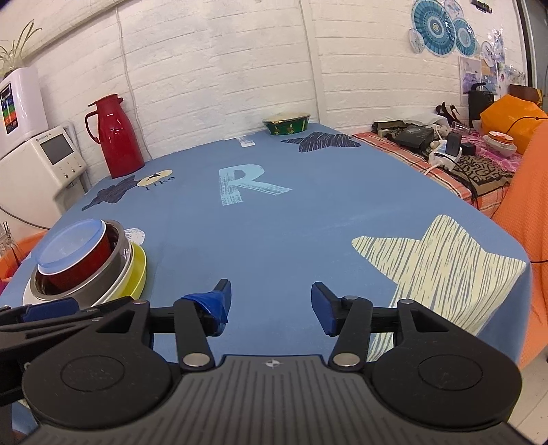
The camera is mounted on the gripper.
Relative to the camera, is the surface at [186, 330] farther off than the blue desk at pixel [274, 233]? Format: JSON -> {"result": false}
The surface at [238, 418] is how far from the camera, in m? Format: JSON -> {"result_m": 0.038}
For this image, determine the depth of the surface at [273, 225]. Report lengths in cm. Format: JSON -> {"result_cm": 33.7}
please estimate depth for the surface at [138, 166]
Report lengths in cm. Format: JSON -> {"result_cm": 79.5}
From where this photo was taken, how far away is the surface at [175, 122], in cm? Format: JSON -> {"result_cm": 83.7}
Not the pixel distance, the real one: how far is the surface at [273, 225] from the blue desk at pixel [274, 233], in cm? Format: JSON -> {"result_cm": 1.8}
